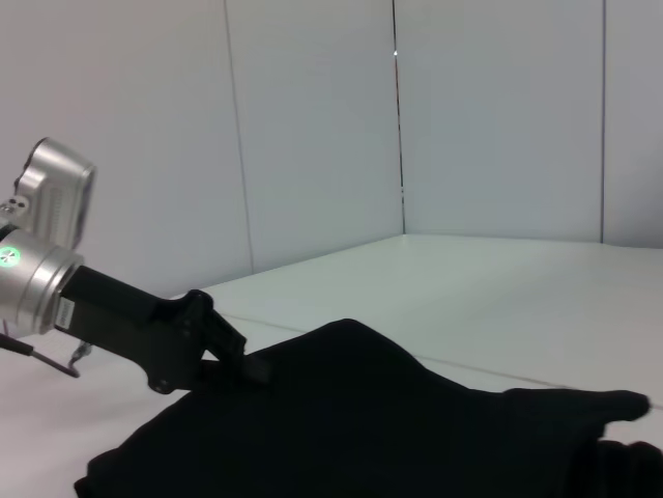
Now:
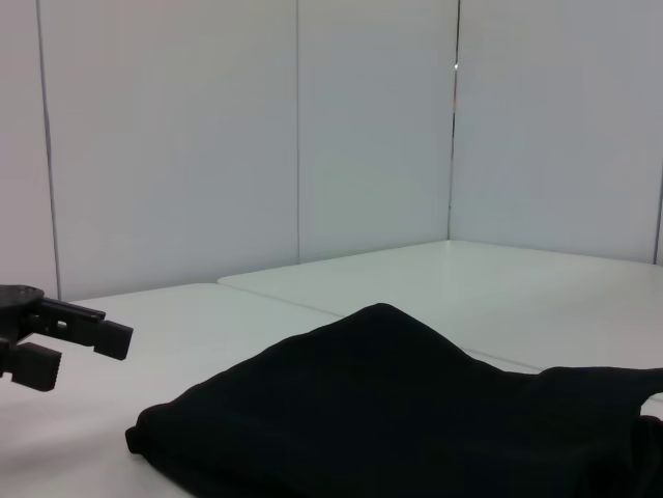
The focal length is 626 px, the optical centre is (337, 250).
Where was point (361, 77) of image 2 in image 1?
[299, 82]
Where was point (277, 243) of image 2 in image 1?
[230, 257]
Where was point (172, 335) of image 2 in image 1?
[122, 370]
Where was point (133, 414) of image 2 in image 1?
[77, 465]
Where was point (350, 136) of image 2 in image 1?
[295, 142]
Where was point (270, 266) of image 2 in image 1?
[226, 280]
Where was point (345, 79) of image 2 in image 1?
[283, 85]
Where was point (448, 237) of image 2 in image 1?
[403, 231]
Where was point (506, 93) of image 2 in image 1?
[445, 85]
